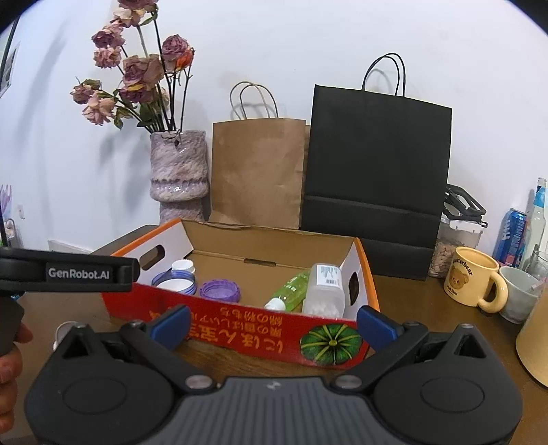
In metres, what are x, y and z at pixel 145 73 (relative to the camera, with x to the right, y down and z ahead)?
(-0.225, -0.303, 0.322)

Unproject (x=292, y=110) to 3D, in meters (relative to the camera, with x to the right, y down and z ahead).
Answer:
(0.036, -0.288, 0.481)

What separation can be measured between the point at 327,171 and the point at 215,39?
43.6 cm

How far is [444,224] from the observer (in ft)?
1.275

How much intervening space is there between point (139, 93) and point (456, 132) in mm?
638

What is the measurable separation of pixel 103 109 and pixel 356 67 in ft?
1.708

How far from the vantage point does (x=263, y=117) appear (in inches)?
19.74

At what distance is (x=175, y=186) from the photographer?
475mm

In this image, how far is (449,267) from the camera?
413mm

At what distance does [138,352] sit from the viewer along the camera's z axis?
0.217 ft

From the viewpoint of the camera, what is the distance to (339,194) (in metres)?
0.418

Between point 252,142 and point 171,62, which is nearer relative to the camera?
point 171,62

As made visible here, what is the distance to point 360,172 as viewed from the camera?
1.304 feet

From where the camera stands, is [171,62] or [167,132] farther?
[167,132]

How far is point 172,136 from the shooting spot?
1.418 feet

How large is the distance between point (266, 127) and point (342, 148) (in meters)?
0.158

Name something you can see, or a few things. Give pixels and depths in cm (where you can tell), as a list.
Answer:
- clear plastic container (325, 291)
- blue can (513, 238)
- grey cup (517, 294)
- purple lid (219, 290): 33.3 cm
- green spray bottle (291, 291): 32.1 cm
- blue-rimmed lid (175, 282): 36.9 cm

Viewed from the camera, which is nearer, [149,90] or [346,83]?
[149,90]
